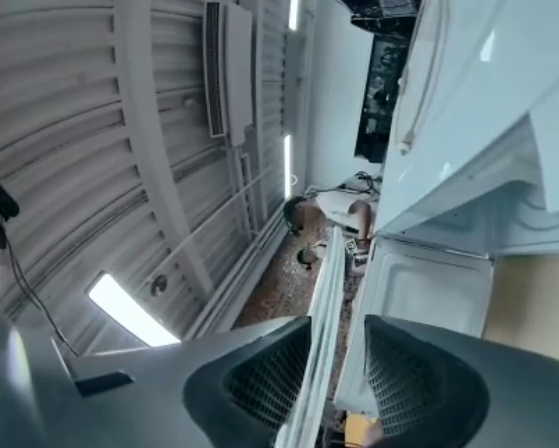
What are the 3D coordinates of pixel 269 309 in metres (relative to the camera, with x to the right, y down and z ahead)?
(-0.200, 1.366, 3.308)

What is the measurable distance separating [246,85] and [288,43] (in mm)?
1841

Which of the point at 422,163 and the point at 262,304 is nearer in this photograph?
the point at 422,163

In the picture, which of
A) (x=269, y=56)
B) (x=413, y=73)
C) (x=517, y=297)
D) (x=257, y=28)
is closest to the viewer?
(x=413, y=73)

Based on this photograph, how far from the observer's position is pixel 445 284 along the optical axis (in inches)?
11.47

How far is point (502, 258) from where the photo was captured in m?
0.243

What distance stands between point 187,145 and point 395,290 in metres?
2.645

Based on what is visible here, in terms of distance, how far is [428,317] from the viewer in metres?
0.297

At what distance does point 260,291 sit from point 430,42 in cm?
374.2

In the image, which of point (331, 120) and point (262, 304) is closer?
point (262, 304)

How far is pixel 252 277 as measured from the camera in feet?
11.870

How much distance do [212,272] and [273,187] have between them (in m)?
2.102

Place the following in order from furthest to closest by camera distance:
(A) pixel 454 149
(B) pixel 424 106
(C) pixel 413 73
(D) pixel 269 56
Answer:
(D) pixel 269 56 → (C) pixel 413 73 → (B) pixel 424 106 → (A) pixel 454 149

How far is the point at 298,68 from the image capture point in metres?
3.416

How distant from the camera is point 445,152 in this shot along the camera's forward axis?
7.9 centimetres

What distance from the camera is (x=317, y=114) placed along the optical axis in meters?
3.953

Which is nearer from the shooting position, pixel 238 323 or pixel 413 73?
pixel 413 73

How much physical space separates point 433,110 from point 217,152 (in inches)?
120.54

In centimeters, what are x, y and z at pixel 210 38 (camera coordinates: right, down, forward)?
(-80.3, -182.8, 171.7)

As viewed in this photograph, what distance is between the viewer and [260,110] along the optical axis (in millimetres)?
2979

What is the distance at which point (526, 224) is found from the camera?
0.549 ft

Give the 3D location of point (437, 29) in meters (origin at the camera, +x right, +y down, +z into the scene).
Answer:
(0.102, -0.141, 0.086)

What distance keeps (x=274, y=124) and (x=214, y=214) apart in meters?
2.472
